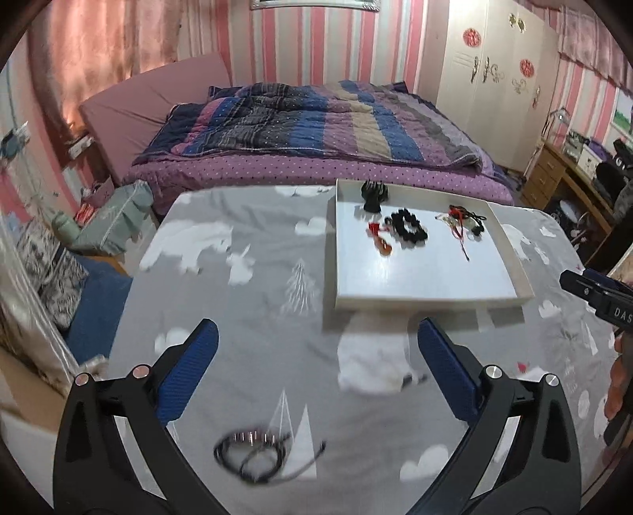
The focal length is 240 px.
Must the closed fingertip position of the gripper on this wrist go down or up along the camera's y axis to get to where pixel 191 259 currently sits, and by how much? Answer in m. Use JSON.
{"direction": "up", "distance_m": 0.024}

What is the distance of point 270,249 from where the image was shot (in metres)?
0.359

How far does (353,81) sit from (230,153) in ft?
6.408

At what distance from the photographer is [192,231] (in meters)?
0.378

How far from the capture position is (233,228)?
384 millimetres

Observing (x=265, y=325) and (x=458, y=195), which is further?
(x=458, y=195)

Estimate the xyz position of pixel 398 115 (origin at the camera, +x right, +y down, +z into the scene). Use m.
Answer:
(0.578, -0.954, 1.446)

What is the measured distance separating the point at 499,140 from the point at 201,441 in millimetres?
3229

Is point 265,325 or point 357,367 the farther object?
point 265,325

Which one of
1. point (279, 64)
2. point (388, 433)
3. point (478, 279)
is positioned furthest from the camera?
point (279, 64)

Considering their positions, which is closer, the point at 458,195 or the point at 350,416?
the point at 350,416

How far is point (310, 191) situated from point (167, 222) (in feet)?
0.910

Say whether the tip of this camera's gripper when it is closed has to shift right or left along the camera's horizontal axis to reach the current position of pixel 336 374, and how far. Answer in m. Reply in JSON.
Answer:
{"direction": "right", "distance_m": 0.023}

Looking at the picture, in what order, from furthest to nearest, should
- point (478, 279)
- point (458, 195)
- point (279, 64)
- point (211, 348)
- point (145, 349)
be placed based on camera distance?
1. point (279, 64)
2. point (458, 195)
3. point (478, 279)
4. point (145, 349)
5. point (211, 348)

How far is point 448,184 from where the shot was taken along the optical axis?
3.355ft

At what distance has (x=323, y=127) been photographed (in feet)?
3.963

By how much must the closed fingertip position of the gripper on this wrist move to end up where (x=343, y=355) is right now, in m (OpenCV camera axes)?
(0.032, 0.082, 0.131)

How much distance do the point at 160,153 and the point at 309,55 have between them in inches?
79.85

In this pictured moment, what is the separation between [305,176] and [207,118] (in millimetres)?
844

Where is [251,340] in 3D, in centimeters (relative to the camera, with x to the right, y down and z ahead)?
(-7.6, 10.2, 26.8)

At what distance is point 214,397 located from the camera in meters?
0.217

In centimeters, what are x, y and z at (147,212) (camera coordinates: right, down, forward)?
(-90.0, -21.3, 107.1)

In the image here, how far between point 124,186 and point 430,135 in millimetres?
1803

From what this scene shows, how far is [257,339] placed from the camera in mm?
269

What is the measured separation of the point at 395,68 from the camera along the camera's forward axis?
82.09 inches

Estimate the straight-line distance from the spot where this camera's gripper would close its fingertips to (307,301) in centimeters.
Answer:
17.8

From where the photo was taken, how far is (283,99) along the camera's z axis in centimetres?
144.9
